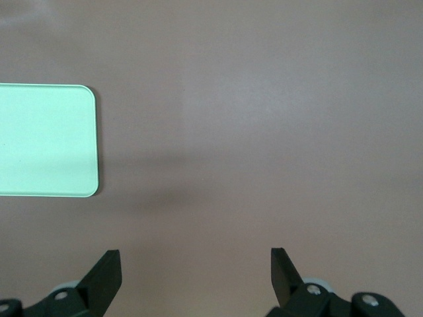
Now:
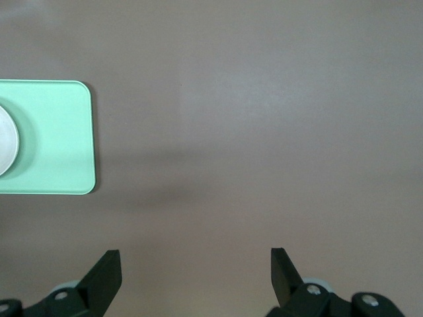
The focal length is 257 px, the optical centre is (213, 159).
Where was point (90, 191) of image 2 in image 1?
[92, 194]
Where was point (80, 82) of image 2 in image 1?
[84, 87]
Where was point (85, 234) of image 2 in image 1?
[87, 237]
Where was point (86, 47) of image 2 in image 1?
[91, 51]
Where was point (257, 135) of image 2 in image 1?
[258, 139]
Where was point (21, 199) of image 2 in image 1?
[23, 201]
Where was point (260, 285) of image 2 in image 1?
[260, 288]
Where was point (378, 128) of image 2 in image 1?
[377, 133]
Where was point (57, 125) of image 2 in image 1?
[61, 128]
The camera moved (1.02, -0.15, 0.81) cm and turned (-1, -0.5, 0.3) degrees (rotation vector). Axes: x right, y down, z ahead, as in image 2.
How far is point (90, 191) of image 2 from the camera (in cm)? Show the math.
Match in image 1: (92, 194)
Lens distortion: small
With the camera's turn undone = (92, 194) rotated by (1, 0.5, -0.3) degrees = (95, 190)
Parallax in x = 95 − 90 = 5 px, too small to triangulate
Estimated depth ≈ 62.0 cm
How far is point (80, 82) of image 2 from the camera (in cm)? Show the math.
Match in image 1: (84, 87)
Lens distortion: small
With the camera's turn undone = (84, 87) rotated by (1, 0.5, -0.3) degrees = (86, 83)
Parallax in x = 86 − 80 = 6 px, too small to triangulate
Estimated depth ≈ 57.4 cm
